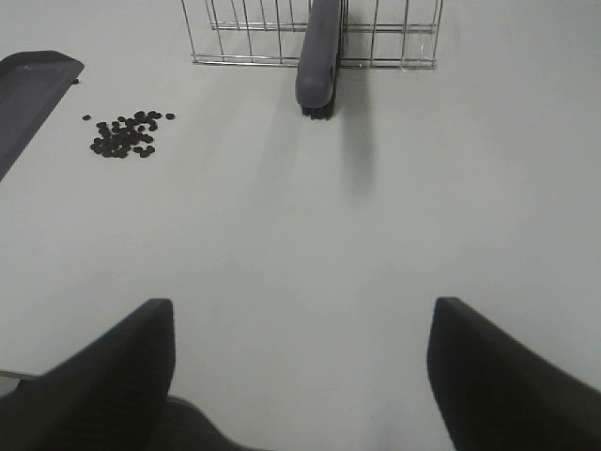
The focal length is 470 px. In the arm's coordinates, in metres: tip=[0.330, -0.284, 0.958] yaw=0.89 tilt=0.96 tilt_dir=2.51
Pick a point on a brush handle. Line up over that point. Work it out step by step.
Brush handle: at (315, 75)
Spot straight below the gripper: below the picture
Error right in the picture: about 0.008 m
Error up in the picture: about 0.233 m
Picture right, in the arm's axes = (cos(yaw), sin(yaw)) = (cos(0.89), sin(0.89)) = (0.629, 0.777)
Picture up, in the arm's axes = (-sin(yaw), cos(yaw)) = (-0.777, 0.629)
Move = error right * picture right + error up * picture up = 0.008 * (0.629, 0.777) + 0.233 * (-0.777, 0.629) = (-0.176, 0.153) m
Target = tip + move = (0.330, -0.284) + (-0.176, 0.153) = (0.154, -0.131) m
Length of the move = sqrt((-0.176)^2 + 0.153^2) = 0.233 m
Already lined up (within 0.02 m)? 0.233 >= 0.02, so no
